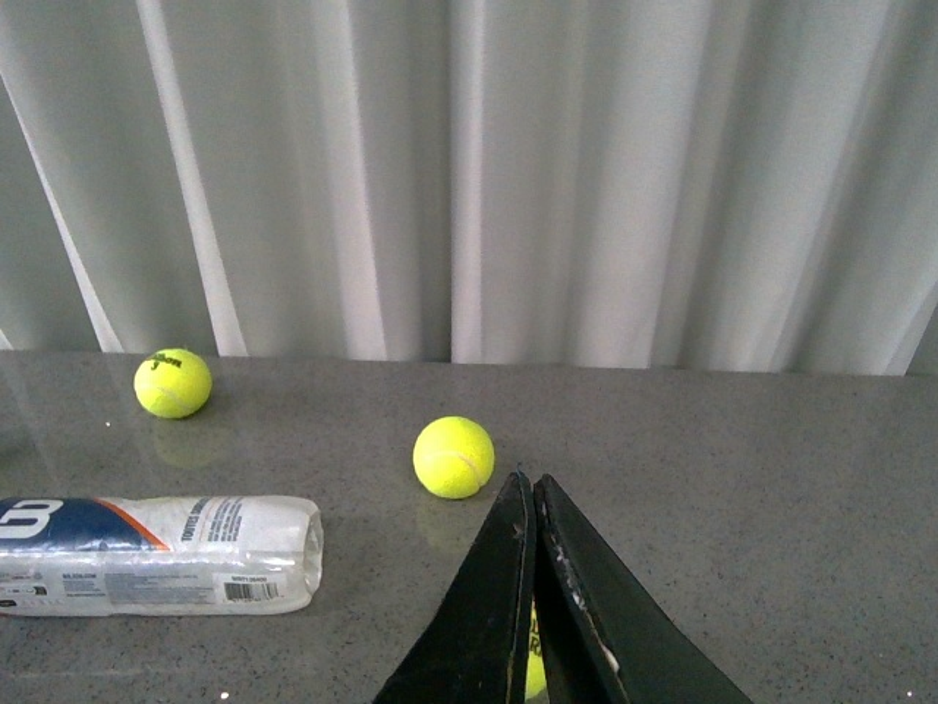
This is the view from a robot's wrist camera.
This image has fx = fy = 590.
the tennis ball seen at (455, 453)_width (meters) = 0.066
